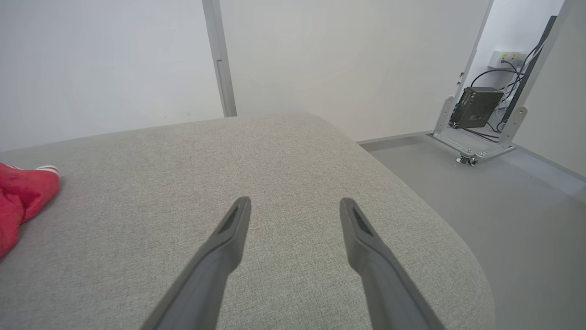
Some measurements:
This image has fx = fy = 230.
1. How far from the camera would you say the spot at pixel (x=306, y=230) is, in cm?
24.1
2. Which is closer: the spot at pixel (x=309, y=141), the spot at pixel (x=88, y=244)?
spot at pixel (x=88, y=244)
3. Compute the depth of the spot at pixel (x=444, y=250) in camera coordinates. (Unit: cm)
23.6
